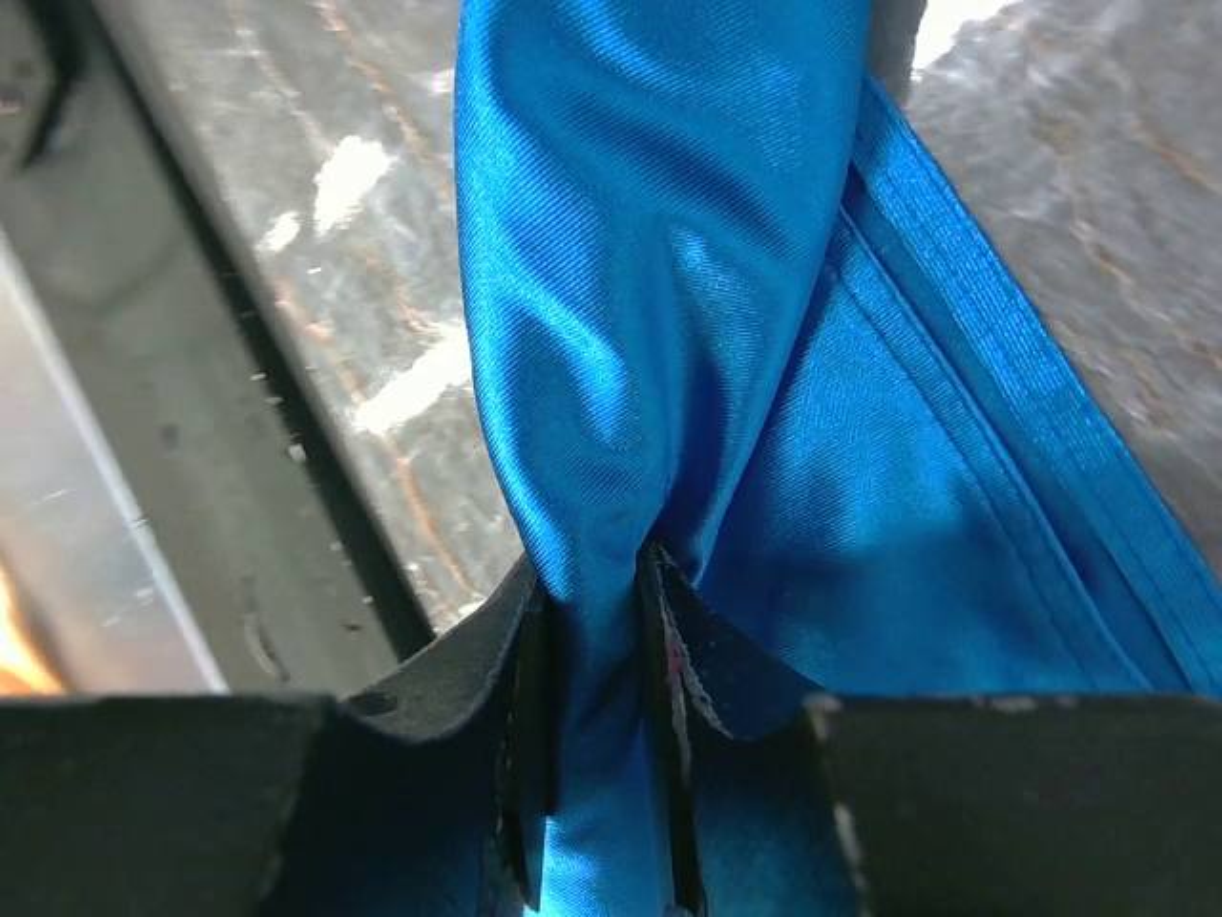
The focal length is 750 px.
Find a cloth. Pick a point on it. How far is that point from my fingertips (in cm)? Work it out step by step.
Where the fingertips would meet: pixel (597, 564), depth ≈ 14.9 cm
Cloth: pixel (757, 352), depth ≈ 11.4 cm
Ahead = object depth - fingertip depth = 11.4 - 14.9 = -3.5 cm
Right of the fingertips ≈ 2.5 cm
Down from the fingertips ≈ -3.7 cm
Total distance = √(ahead² + right² + down²) = √((-3.5)² + 2.5² + (-3.7)²) = 5.7 cm
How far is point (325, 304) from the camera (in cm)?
19.2
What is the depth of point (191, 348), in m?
0.23
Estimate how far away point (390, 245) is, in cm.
17.2
